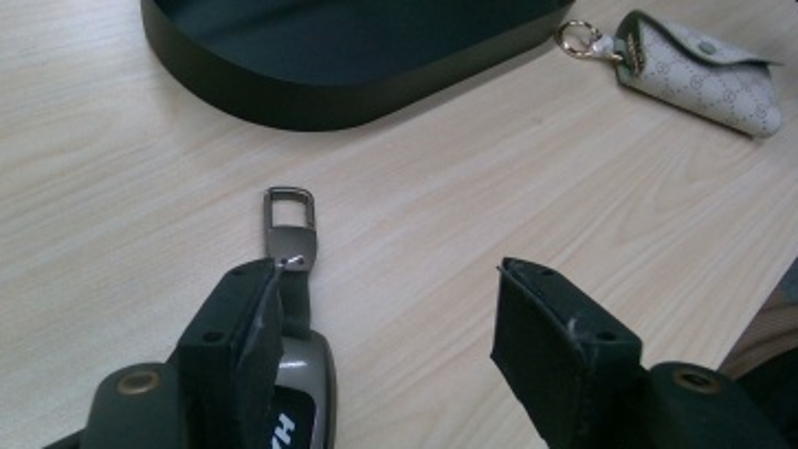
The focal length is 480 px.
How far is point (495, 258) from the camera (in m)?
0.220
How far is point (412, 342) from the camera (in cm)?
19.1
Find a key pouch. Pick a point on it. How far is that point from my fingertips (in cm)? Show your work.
Where the fingertips would meet: at (383, 296), depth ≈ 11.4 cm
Key pouch: at (686, 69), depth ≈ 29.6 cm
Ahead = object depth - fingertip depth = 29.6 - 11.4 = 18.2 cm
Right of the fingertips ≈ 20.5 cm
Down from the fingertips ≈ -12.9 cm
Distance = √(ahead² + right² + down²) = √(18.2² + 20.5² + (-12.9)²) = 30.3 cm
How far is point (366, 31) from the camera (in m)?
0.270
